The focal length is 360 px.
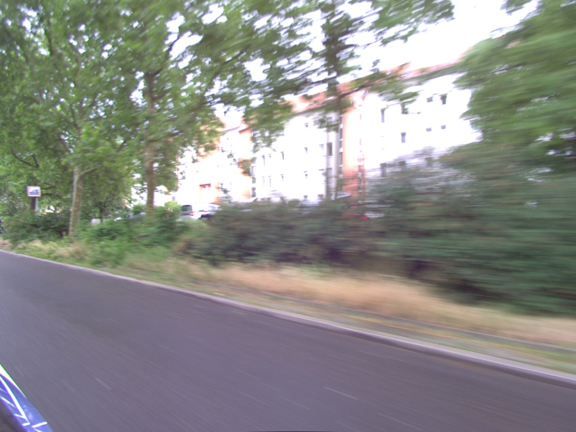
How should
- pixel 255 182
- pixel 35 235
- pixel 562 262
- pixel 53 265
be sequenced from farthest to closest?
pixel 255 182, pixel 35 235, pixel 53 265, pixel 562 262

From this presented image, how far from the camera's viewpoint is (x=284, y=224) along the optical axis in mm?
7096

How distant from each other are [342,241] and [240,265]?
3187 millimetres

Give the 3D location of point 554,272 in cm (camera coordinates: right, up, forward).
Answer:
(313, -64, 414)

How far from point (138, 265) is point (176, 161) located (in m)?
6.03

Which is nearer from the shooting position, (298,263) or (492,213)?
(492,213)

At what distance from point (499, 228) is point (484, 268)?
0.54 meters

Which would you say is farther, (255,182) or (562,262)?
(255,182)

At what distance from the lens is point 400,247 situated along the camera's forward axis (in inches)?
210

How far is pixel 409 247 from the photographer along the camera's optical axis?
18.0ft

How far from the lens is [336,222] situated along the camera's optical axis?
6465 millimetres

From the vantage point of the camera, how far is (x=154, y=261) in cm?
965

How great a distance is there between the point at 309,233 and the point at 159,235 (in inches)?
233

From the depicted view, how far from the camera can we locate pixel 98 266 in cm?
1118

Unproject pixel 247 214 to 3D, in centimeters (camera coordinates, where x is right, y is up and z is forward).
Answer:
(-87, 3, 781)

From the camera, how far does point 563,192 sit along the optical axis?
4440 mm

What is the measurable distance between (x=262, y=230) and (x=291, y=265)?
3.15 feet

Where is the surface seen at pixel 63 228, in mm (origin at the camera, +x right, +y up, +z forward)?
(-11528, -644, 18745)

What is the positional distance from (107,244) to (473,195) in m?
10.8

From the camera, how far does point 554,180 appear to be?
15.2 feet

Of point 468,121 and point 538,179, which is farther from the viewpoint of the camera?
point 468,121

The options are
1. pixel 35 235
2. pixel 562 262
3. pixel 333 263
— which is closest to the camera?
pixel 562 262

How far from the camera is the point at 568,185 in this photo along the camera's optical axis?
13.9 feet
